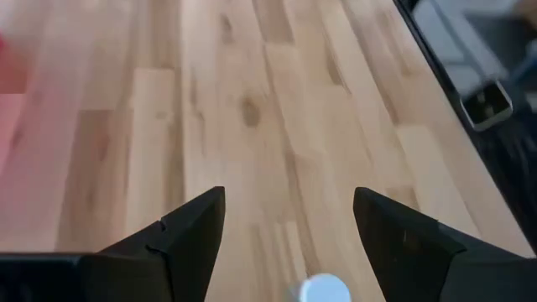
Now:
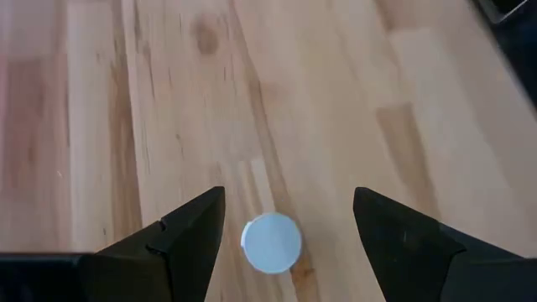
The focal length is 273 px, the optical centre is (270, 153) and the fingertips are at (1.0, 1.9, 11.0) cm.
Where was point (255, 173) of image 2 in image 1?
[289, 235]
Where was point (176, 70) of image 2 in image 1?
[225, 136]
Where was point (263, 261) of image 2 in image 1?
out of view
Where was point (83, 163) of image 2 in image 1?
[137, 213]
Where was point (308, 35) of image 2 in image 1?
[333, 120]
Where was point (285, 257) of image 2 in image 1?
out of view
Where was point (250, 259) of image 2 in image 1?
out of view
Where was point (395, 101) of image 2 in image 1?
[400, 181]
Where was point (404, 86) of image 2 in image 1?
[408, 170]
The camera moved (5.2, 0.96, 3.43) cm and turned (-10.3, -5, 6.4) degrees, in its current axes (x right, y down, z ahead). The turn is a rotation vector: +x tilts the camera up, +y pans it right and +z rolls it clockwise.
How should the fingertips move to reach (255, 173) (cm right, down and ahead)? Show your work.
Match in image 1: (289, 235)
Lens distortion: small
Without the rotation = (289, 235) rotated by (10.3, 5, -6.4) degrees = (318, 181)
Parallax in x = 318 - 255 = 63 px
Pixels from centre = 318 - 270 = 48 px
Depth = (focal length * move right - pixels from centre * move ahead) / parallax = (273 * 5.2 - 48 * 3.43) / 63 = (1419.6 - 164.64) / 63 = 1254.96 / 63 = 19.9 cm
Right of the camera = (x - centre x) * depth / focal length = (255 - 270) * 19.9 / 273 = -1.1 cm
Down from the camera = (y - centre y) * depth / focal length = (173 - 153) * 19.9 / 273 = 1.5 cm
From the fingertips = (right, down, depth) - fingertips = (-1.1, 1.5, 19.9) - (1.0, 1.9, 11.0) = (-2.1, -0.4, 8.9) cm
Would closing now pinch that exact spot? no
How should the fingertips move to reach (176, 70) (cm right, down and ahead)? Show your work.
Match in image 1: (225, 136)
Lens distortion: small
Without the rotation = (225, 136) rotated by (10.3, 5, -6.4) degrees = (244, 90)
Parallax in x = 244 - 176 = 68 px
Pixels from centre = 244 - 270 = -26 px
Depth = (focal length * move right - pixels from centre * move ahead) / parallax = (273 * 5.2 - (-26) * 3.43) / 68 = (1419.6 - (-89.18)) / 68 = 1508.78 / 68 = 22.2 cm
Right of the camera = (x - centre x) * depth / focal length = (176 - 270) * 22.2 / 273 = -7.6 cm
Down from the camera = (y - centre y) * depth / focal length = (70 - 153) * 22.2 / 273 = -6.7 cm
From the fingertips = (right, down, depth) - fingertips = (-7.6, -6.7, 22.2) - (1.0, 1.9, 11.0) = (-8.6, -8.6, 11.2) cm
Would closing now pinch that exact spot? no
